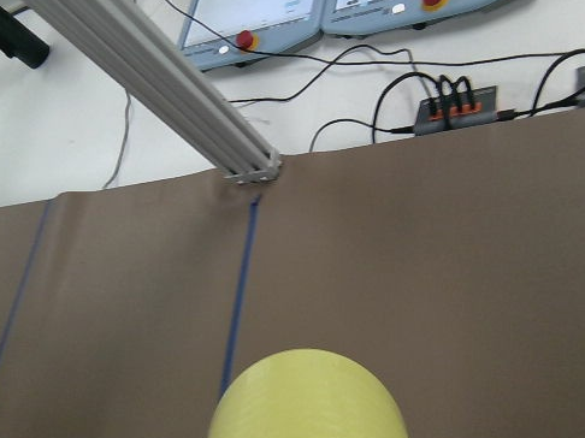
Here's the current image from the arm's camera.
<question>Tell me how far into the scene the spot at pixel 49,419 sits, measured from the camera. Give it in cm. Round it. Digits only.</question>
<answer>67</answer>
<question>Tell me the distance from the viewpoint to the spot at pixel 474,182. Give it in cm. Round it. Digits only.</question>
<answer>54</answer>
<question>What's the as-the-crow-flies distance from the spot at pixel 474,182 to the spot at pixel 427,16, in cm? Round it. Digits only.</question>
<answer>32</answer>
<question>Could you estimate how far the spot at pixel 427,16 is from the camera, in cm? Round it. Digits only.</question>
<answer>76</answer>
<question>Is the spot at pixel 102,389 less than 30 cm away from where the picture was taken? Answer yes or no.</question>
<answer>no</answer>
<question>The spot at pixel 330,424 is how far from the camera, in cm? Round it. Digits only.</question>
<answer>14</answer>
